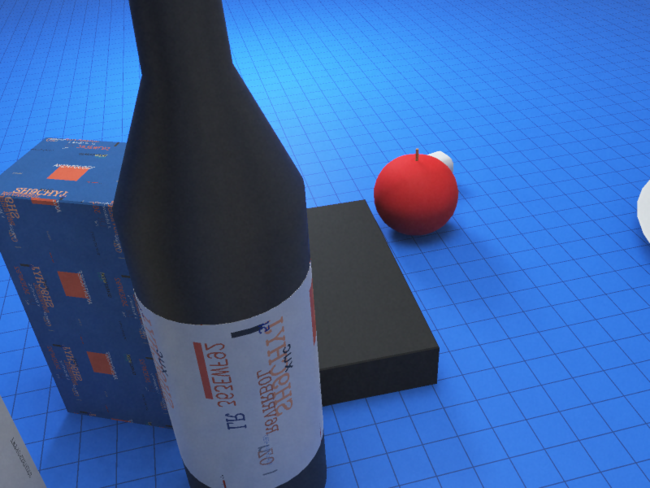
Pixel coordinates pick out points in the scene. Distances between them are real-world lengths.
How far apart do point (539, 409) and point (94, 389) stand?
268 millimetres

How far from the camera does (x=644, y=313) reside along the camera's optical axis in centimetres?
46.1

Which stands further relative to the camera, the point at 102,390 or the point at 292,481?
the point at 102,390

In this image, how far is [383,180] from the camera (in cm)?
52.5

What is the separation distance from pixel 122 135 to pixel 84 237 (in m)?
0.44

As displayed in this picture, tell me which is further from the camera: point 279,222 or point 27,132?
point 27,132

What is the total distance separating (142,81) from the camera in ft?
0.74

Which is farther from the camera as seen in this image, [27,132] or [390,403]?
[27,132]

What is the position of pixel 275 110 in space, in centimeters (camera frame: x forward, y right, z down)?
(76.9, -5.8, -15.6)

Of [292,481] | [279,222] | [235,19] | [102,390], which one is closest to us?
[279,222]

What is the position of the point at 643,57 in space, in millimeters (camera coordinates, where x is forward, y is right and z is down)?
(845, 410, -240)

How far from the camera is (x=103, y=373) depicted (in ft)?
1.25

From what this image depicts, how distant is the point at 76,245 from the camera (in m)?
0.32

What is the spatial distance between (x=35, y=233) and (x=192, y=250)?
0.14 meters

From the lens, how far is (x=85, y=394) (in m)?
0.40

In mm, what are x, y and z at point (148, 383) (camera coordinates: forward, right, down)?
(377, -101, 80)

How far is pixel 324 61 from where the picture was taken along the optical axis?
0.89 metres

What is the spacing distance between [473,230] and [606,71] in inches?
15.65

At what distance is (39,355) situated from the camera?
1.500 feet

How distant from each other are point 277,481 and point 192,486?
0.167 feet

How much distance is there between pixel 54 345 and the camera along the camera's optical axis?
37.6 cm

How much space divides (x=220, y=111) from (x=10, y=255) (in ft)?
0.59

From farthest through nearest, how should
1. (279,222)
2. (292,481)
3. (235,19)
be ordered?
(235,19), (292,481), (279,222)
